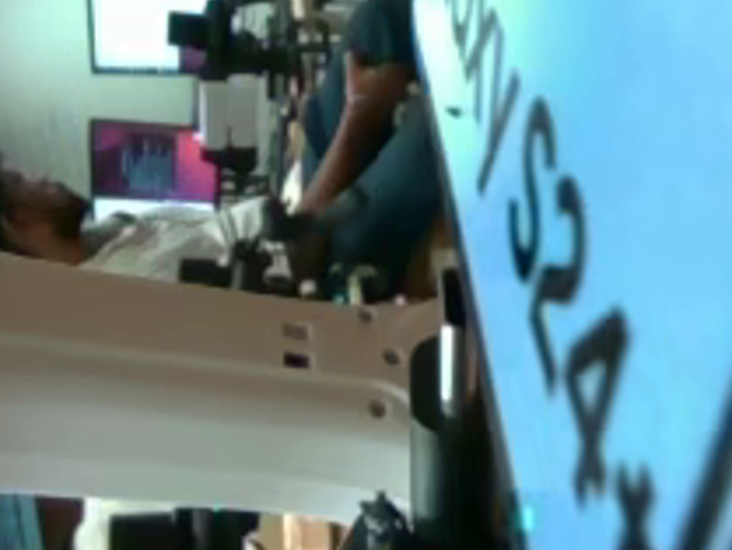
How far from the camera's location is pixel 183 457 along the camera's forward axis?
32.3 centimetres

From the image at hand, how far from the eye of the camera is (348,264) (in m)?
2.006

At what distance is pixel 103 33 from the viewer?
3.118m

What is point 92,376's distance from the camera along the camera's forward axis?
310 millimetres

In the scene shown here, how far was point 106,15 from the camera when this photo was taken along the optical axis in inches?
121.47

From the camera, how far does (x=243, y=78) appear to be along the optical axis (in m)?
3.078

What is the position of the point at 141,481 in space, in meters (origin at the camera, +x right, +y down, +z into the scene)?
(-0.060, 0.055, 0.325)

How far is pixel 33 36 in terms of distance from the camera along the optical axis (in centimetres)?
354.9

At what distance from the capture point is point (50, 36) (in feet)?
11.595

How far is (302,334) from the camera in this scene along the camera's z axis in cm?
34.3
